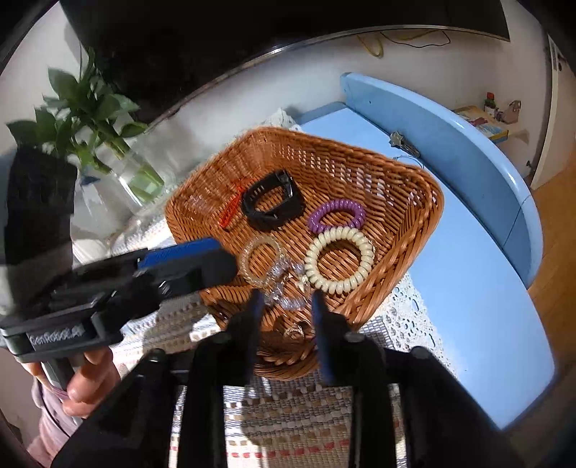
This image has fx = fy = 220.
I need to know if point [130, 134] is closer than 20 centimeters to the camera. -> Nope.
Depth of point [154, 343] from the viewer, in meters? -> 0.242 meters.
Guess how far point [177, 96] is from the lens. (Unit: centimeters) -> 26.5 centimeters.
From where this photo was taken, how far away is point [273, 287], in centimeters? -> 20.2 centimeters.
